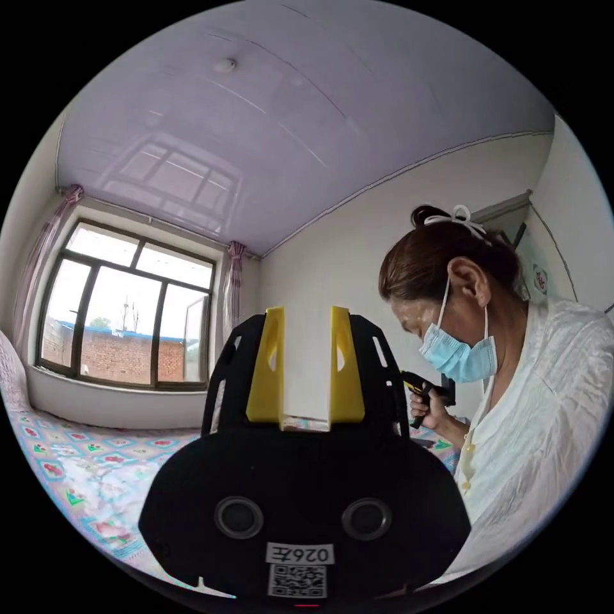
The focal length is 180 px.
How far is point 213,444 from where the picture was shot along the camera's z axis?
0.045m

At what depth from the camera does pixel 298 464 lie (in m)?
0.043

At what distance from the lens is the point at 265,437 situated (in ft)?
0.163

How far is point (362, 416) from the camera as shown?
63 millimetres
